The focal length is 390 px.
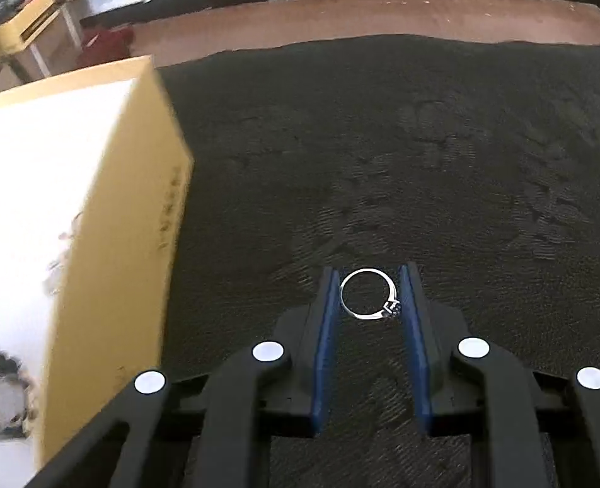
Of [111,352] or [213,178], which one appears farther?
[213,178]

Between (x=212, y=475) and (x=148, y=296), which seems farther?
(x=148, y=296)

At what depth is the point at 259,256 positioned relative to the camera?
26.9 centimetres

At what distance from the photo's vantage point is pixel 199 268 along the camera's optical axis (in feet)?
0.886

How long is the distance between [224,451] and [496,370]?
54mm

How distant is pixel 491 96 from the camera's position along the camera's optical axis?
32.1 cm

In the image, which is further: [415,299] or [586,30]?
[586,30]

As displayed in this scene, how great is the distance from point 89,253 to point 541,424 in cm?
18.9

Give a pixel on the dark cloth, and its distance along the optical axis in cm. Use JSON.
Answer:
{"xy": [488, 162], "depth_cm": 28.4}

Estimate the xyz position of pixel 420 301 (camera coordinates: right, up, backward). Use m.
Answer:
(0.031, -0.016, -0.098)

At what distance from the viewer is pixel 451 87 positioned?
13.11 inches

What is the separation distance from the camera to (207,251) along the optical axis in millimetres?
276

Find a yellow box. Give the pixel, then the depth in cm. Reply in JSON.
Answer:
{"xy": [48, 249], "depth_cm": 29.0}

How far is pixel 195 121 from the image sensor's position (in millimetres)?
347

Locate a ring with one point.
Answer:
(369, 294)

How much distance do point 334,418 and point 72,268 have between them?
160 millimetres

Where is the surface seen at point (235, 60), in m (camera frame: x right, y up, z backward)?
(-0.078, 0.199, -0.393)

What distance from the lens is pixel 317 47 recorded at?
389 millimetres

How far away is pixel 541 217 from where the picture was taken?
253 mm

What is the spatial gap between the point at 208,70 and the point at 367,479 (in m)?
0.402
